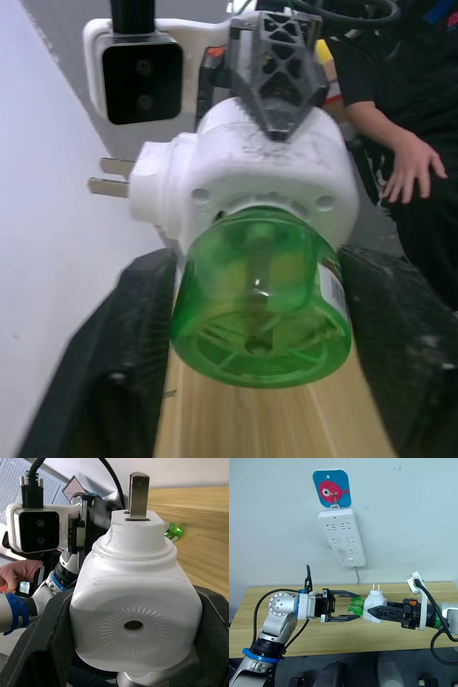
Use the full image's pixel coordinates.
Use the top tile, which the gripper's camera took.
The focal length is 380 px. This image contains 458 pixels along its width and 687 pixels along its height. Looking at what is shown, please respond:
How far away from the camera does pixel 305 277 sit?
7.9 cm

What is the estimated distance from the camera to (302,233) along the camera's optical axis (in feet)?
0.30

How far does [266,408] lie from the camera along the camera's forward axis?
1.150 feet

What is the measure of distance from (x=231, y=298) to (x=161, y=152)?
62 mm

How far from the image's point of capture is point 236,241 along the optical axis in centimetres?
9.0

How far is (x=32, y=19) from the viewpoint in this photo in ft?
1.90

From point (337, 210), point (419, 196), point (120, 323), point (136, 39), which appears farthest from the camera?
point (419, 196)

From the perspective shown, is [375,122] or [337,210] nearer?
[337,210]

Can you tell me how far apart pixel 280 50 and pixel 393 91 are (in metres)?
1.03

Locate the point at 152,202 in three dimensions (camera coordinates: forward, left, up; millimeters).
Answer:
(115, 24, 8)

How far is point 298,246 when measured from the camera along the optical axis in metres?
0.09

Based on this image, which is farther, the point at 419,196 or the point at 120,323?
the point at 419,196

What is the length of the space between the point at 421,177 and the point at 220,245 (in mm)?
899

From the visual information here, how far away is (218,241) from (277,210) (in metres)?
0.02

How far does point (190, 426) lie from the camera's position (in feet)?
1.22

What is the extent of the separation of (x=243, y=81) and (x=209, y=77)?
65 millimetres

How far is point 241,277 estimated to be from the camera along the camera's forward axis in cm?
7.9

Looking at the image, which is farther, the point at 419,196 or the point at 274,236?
the point at 419,196

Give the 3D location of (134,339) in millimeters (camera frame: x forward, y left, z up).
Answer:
(64, 16, -19)

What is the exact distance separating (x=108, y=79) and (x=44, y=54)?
0.59 m

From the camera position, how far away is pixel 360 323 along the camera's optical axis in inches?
3.32

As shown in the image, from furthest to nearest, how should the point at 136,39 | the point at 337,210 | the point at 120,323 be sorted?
the point at 136,39 → the point at 337,210 → the point at 120,323

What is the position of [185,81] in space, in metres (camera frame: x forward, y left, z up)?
(0.190, 0.022, 0.075)
